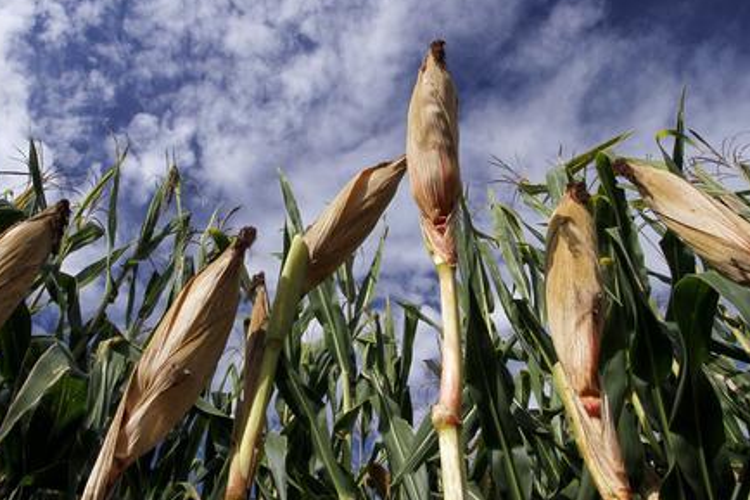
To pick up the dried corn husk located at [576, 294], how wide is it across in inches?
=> 2.2 in
